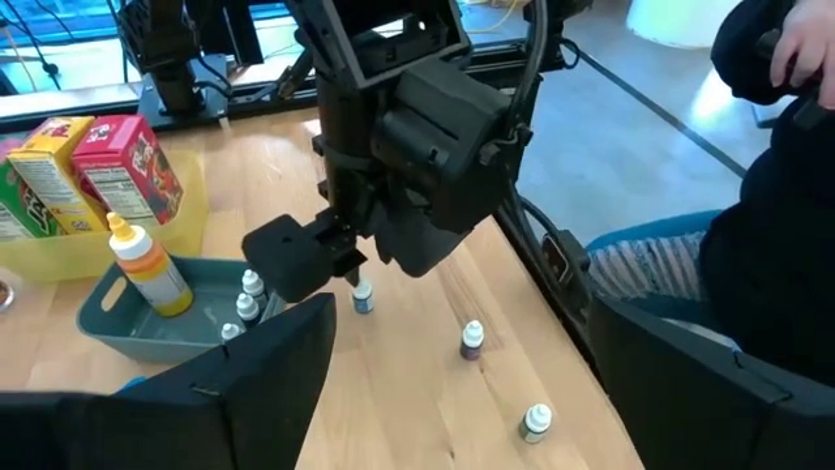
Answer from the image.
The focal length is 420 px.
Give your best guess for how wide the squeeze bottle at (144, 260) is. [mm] Maybe 36 mm.
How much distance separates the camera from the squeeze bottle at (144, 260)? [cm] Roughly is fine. Roughly 36 cm from the viewpoint.
